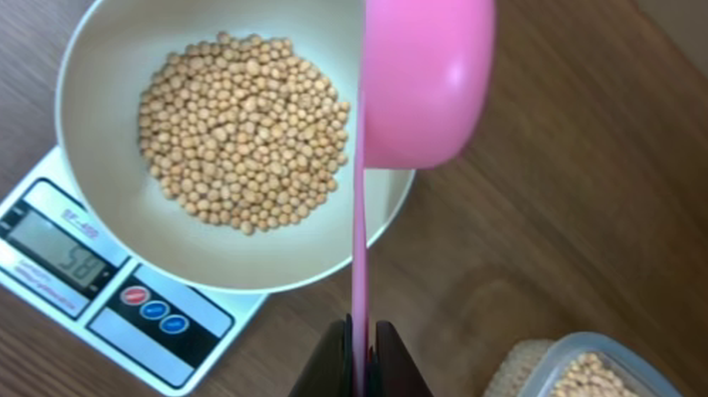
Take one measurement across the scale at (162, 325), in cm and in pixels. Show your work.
Actual span ~ 15.1 cm
Edge pixels: (5, 199), (222, 352)
Apparent span = sqrt((222 - 5)**2 + (352 - 199)**2) = 266 px
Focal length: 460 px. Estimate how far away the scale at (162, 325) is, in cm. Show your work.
Depth = focal length * actual span / apparent span = 460 * 15.1 / 266 = 26.1 cm
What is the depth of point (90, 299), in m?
0.265
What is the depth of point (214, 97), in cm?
26.0
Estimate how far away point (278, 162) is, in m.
0.271
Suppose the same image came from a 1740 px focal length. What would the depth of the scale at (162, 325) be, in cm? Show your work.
Depth = focal length * actual span / apparent span = 1740 * 15.1 / 266 = 98.8 cm
